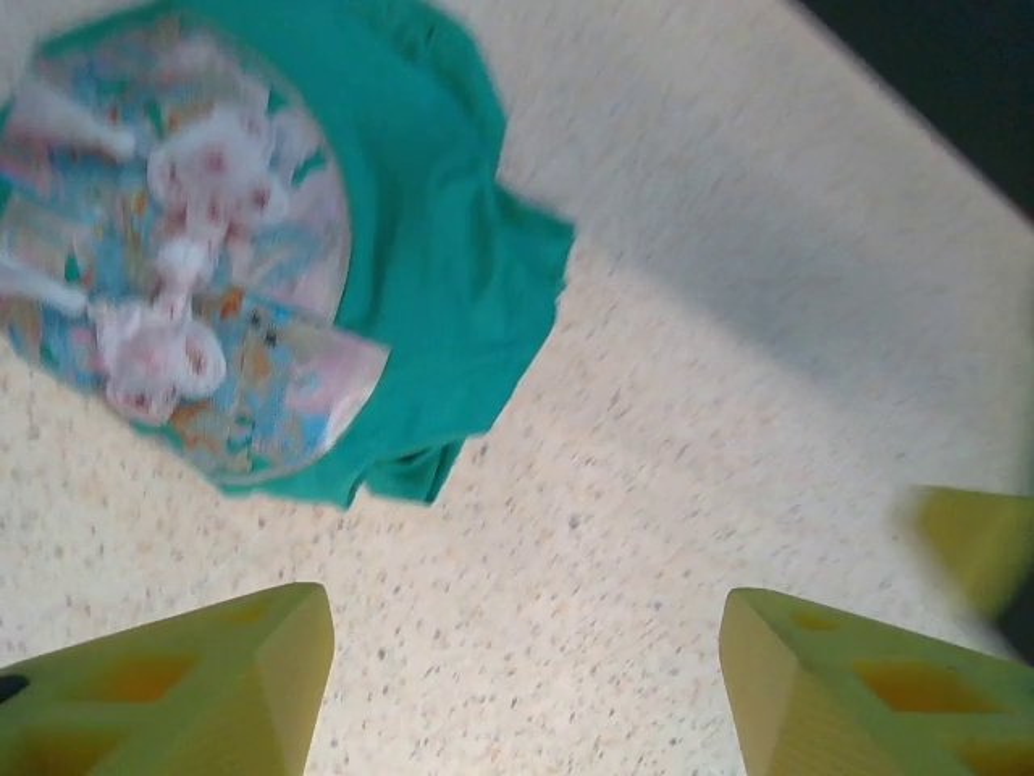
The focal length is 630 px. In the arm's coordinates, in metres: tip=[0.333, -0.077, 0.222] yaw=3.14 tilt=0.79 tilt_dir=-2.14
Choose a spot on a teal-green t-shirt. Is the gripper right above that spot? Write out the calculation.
Teal-green t-shirt: at (437, 243)
Spot straight below the gripper: (301, 536)
Offset right in the picture ≈ 0.027 m
Offset up in the picture ≈ 0.107 m
Picture right, in the arm's axes = (cos(yaw), sin(yaw)) = (cos(3.14), sin(3.14)) = (-1.000, 0.002)
Picture up, in the arm's axes = (-sin(yaw), cos(yaw)) = (-0.002, -1.000)
Move = offset right × picture right + offset up × picture up = 0.027 × (-1.000, 0.002) + 0.107 × (-0.002, -1.000) = (-0.027, -0.107) m
Target = tip + move = (0.333, -0.077) + (-0.027, -0.107) = (0.306, -0.184) m
Distance to move = √((-0.027)² + (-0.107)²) = 0.110 m
Lined up (within 0.02 m)? 0.110 ≥ 0.02, so no
